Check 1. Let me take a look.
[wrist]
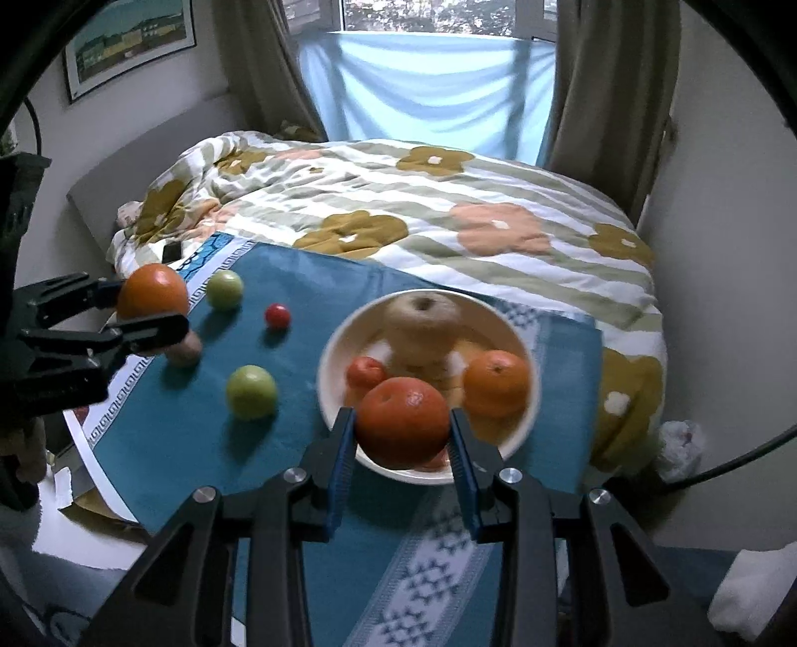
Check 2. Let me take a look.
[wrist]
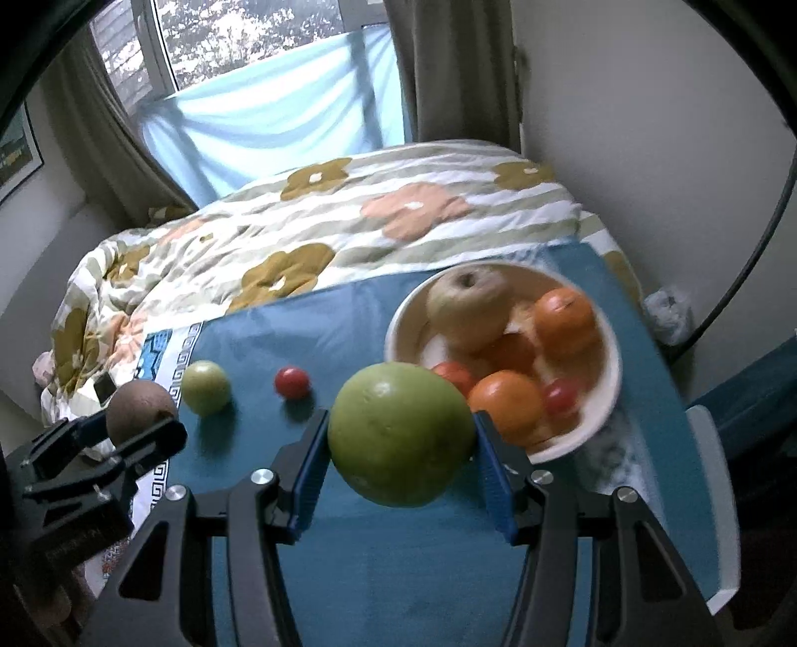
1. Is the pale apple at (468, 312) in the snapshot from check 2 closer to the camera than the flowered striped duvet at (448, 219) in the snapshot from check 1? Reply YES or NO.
YES
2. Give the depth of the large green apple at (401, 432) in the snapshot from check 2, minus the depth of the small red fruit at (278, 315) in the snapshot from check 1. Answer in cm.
-24.5 cm
